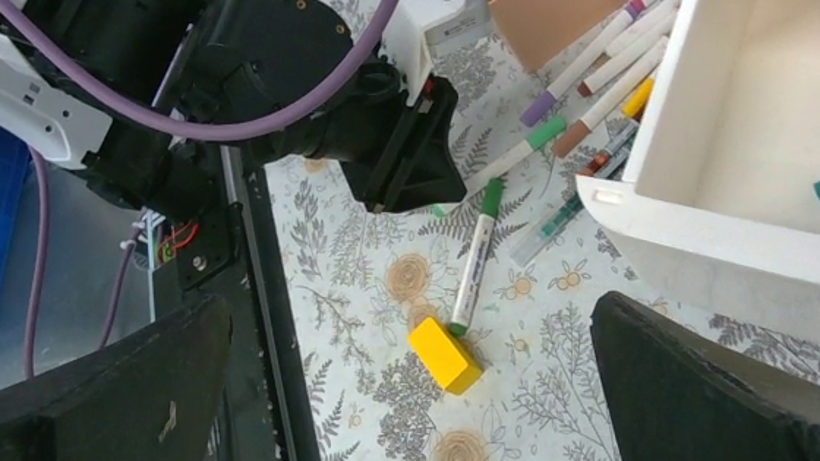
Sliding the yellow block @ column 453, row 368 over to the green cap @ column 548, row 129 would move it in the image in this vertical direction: up.
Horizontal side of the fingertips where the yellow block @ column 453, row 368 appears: right
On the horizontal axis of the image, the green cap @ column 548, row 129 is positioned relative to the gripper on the right.
